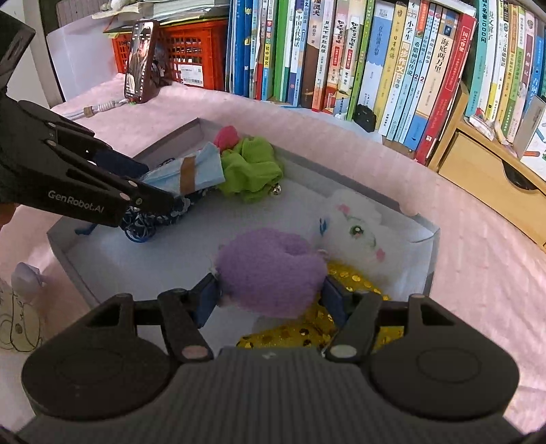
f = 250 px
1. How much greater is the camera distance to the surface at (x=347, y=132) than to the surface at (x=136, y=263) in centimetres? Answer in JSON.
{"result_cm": 14.6}
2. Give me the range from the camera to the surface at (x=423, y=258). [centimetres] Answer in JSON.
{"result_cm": 18.3}
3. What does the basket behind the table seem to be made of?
It seems to be made of plastic.
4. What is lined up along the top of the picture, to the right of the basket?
It is a row of books standing upright.
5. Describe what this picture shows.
A black gripper is reaching over a grey tray of colourful soft toys on a pale pink surface, with another black robot gripper at the left and a row of books behind.
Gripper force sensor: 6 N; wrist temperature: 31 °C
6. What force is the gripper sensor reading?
The gripper force sensor reads 6 N.
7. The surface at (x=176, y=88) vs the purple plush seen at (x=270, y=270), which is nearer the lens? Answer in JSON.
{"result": "purple plush seen at (x=270, y=270)"}
